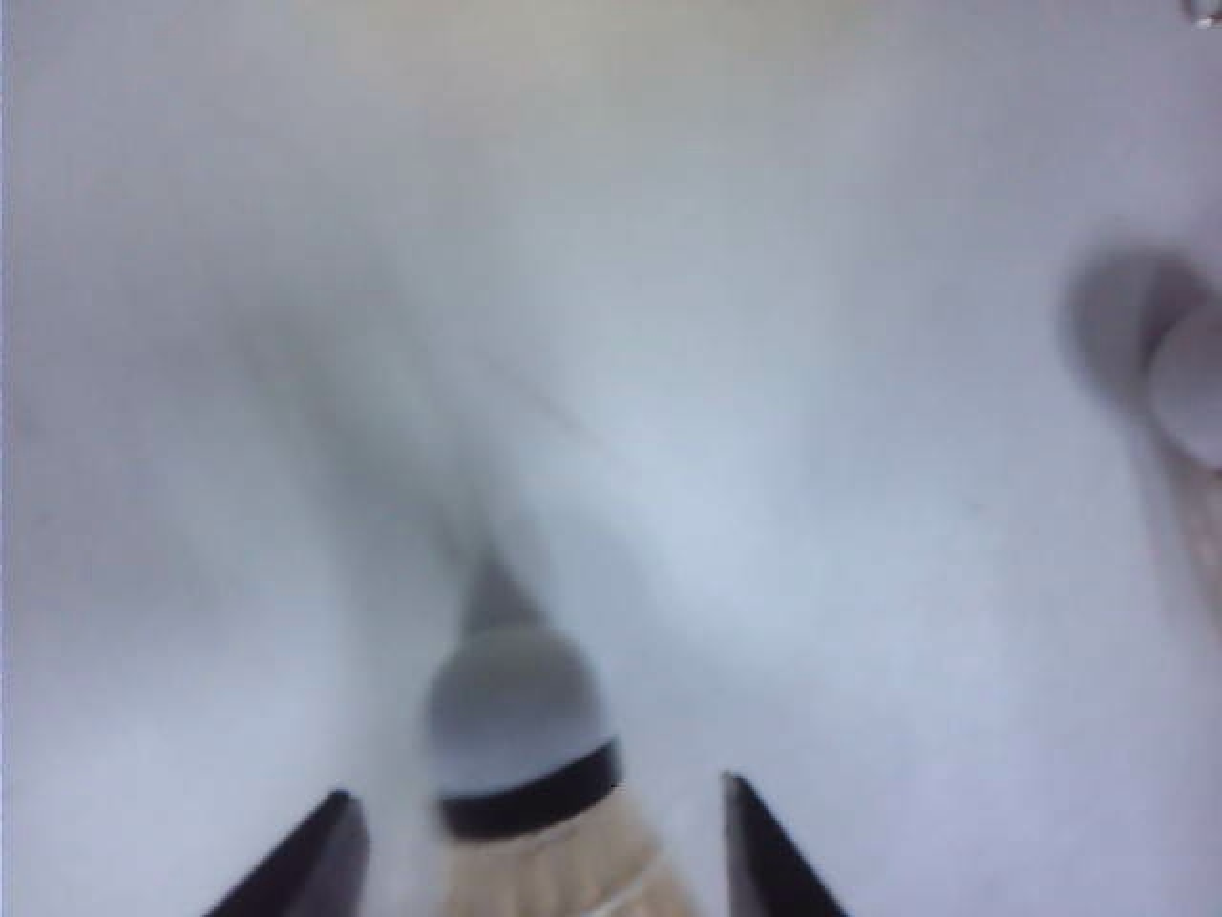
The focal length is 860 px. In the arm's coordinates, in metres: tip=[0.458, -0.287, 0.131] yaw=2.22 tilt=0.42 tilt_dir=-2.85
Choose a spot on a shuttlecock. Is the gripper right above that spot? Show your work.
Shuttlecock: pixel (566, 820)
Where the gripper would land: (532, 720)
Error right in the image ≈ 0.005 m
Error up in the image ≈ -0.012 m
Image right, in the arm's axes = (cos(yaw), sin(yaw)) = (cos(2.22), sin(2.22)) = (-0.605, 0.797)
Image up, in the arm's axes = (-sin(yaw), cos(yaw)) = (-0.797, -0.605)
Move = error right × image right + error up × image up = 0.005 × (-0.605, 0.797) + (-0.012) × (-0.797, -0.605) = (0.007, 0.011) m
Goal = tip + move = (0.458, -0.287) + (0.007, 0.011) = (0.465, -0.276) m
Distance to move = √(0.007² + 0.011²) = 0.013 m
Lined up (within 0.02 m)? 0.013 < 0.02, so yes
